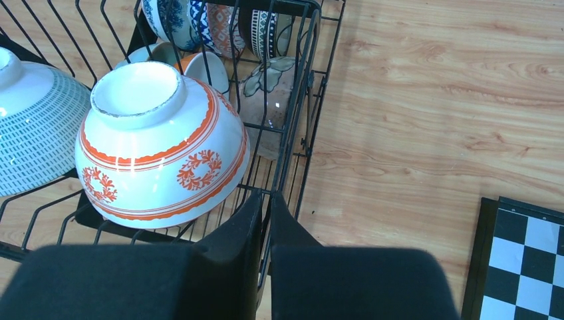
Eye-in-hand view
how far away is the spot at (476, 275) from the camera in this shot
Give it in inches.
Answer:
14.2 inches or so.
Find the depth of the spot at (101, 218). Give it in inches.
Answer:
Roughly 15.1 inches from the viewpoint.
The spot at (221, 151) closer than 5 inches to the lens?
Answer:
No
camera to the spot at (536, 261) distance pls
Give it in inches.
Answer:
13.4 inches, roughly.
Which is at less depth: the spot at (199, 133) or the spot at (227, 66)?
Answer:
The spot at (199, 133) is closer.
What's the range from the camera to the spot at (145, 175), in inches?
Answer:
Looks like 5.9 inches.
